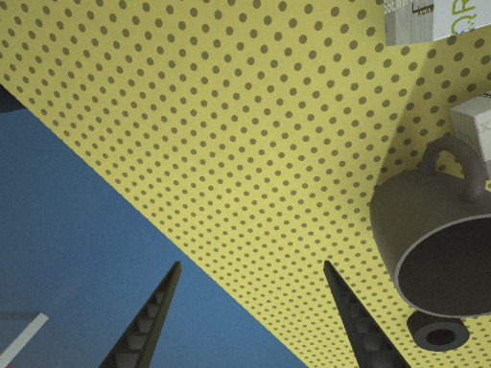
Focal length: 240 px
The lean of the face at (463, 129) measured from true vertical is 0°.
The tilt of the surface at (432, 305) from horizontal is 90°.
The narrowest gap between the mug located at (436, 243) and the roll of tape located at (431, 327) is 11.3cm.
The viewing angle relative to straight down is 28°.
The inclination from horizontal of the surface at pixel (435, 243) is 79°.
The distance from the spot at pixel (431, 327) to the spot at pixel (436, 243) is 12.7cm.
